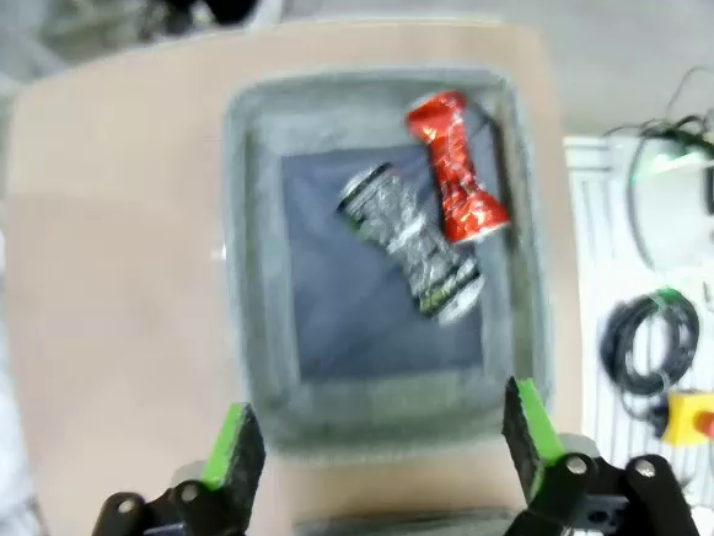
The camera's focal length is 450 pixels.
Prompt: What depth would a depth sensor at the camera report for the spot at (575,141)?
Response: 53.0cm

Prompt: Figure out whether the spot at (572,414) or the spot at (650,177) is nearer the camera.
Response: the spot at (572,414)

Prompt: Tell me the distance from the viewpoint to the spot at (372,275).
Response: 37.5cm

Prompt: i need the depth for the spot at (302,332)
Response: 37.0cm

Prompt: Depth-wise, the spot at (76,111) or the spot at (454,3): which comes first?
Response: the spot at (76,111)

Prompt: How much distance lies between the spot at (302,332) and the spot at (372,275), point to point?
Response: 7.6cm

